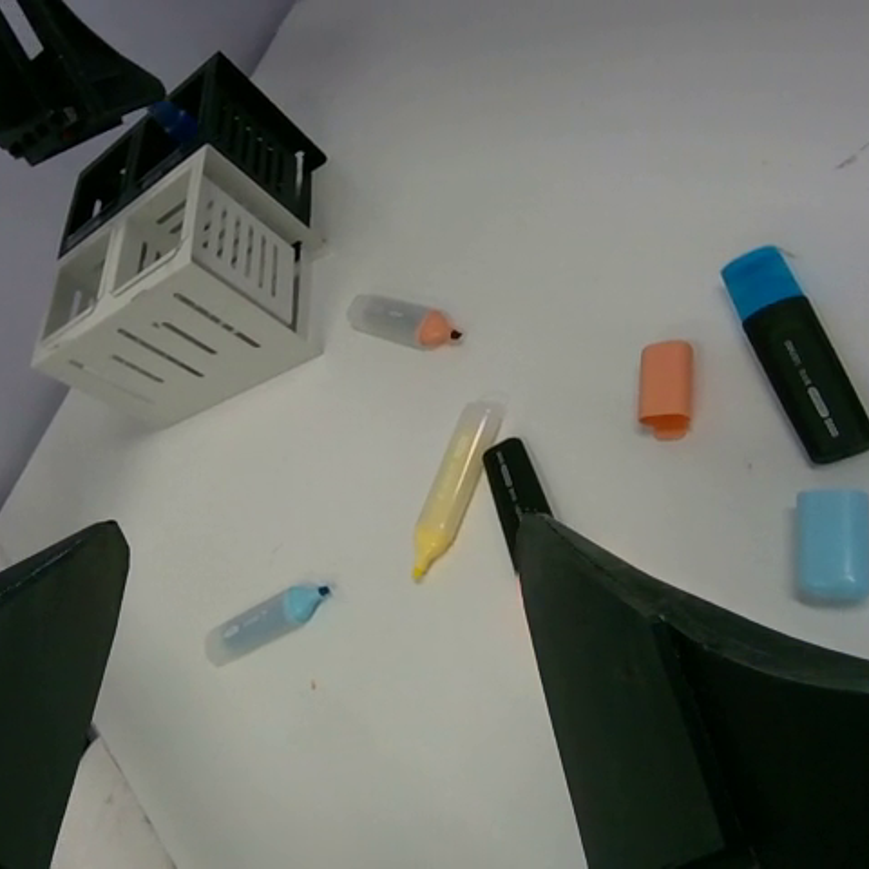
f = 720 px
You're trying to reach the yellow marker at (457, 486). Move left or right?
right

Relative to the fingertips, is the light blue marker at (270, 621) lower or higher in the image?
lower

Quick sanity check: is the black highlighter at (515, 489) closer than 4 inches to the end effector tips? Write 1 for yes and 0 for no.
0

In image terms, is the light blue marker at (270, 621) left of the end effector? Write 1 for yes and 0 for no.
1

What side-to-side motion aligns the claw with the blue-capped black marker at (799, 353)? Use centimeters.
right 19.6 centimeters

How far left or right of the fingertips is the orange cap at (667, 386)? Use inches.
right 6.0 inches

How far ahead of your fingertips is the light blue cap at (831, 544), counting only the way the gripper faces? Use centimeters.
around 5.6 centimeters

